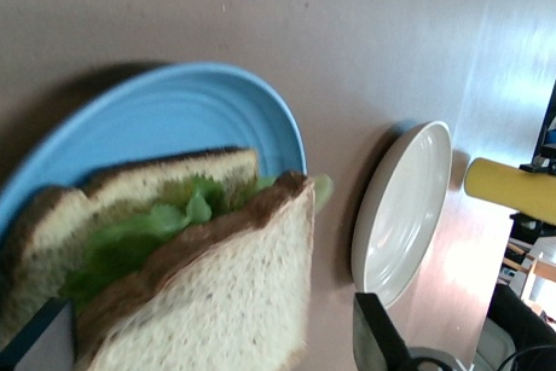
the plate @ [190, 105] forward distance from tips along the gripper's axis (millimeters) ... 66
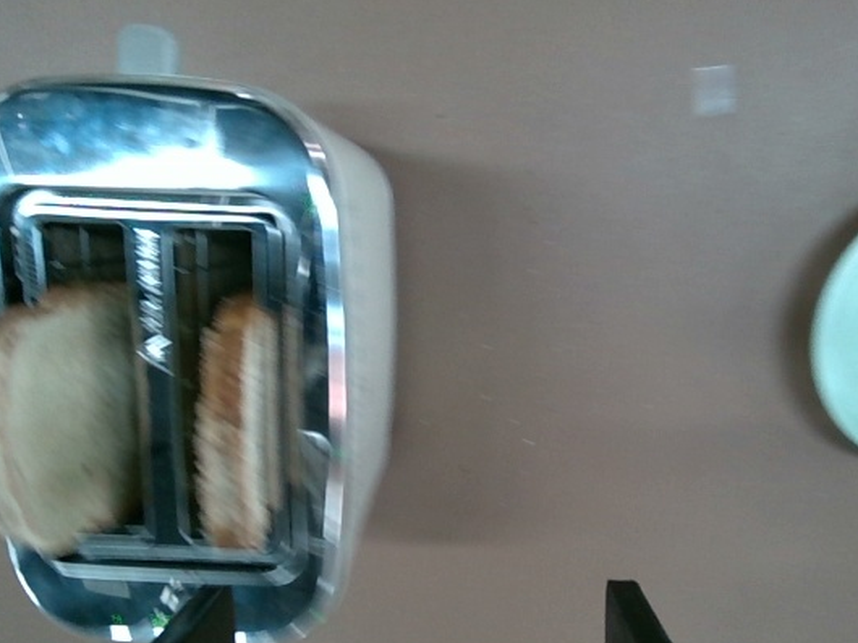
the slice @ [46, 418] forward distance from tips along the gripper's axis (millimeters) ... 73
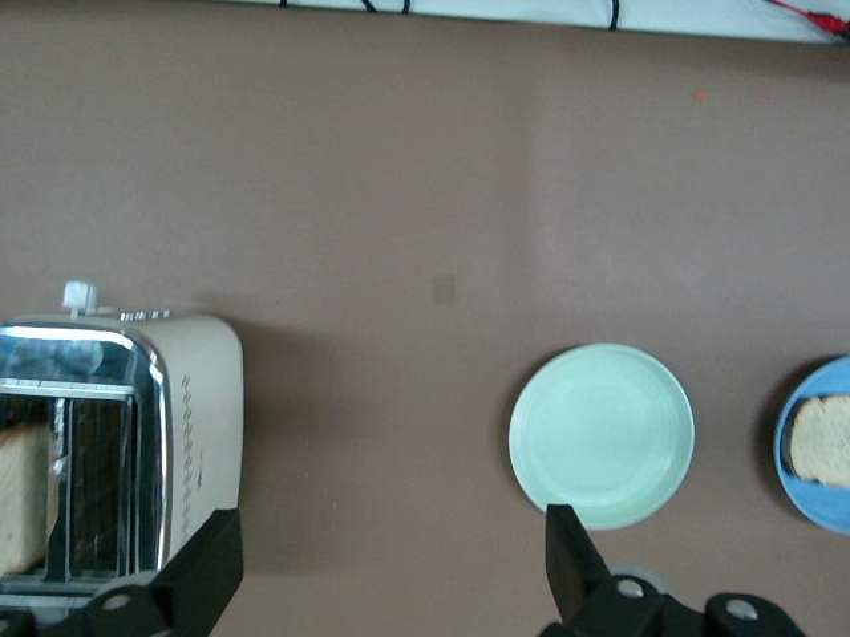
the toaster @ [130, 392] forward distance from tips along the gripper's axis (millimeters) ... 207
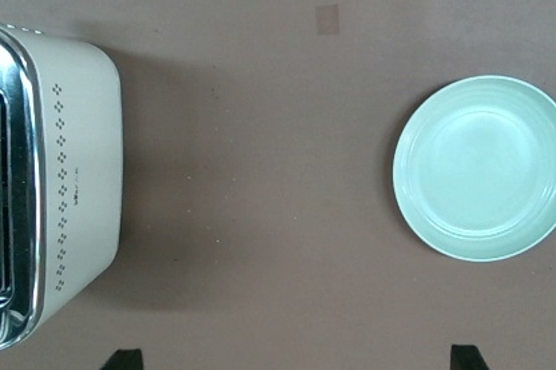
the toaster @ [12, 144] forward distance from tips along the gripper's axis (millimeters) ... 205
